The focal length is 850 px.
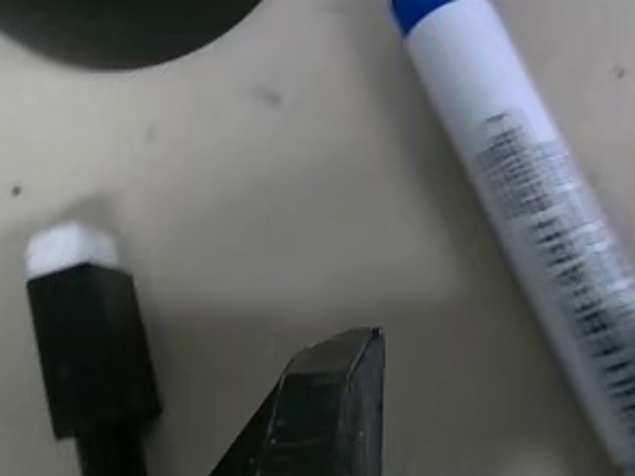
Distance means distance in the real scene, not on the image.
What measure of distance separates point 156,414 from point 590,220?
76 mm

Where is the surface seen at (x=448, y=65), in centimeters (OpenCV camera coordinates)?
(2.1, -2.7, 13.5)

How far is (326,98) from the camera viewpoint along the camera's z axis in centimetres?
15.2

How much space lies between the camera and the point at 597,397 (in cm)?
11.9

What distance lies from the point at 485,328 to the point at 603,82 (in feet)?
0.153

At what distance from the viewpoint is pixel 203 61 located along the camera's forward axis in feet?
0.527

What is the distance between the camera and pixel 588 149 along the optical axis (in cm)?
13.8

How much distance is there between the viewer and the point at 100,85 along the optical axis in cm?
16.5

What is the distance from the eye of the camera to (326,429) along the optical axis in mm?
76

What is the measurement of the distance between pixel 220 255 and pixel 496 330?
1.93 inches

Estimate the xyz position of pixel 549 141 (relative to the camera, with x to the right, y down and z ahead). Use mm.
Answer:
(36, -15, 129)

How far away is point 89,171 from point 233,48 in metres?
0.034

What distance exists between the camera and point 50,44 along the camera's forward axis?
0.149 m

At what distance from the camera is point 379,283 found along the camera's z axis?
0.142m

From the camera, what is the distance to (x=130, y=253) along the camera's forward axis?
15.4cm

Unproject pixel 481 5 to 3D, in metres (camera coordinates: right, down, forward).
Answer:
(0.027, -0.038, 0.137)

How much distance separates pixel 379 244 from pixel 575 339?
3.8 centimetres
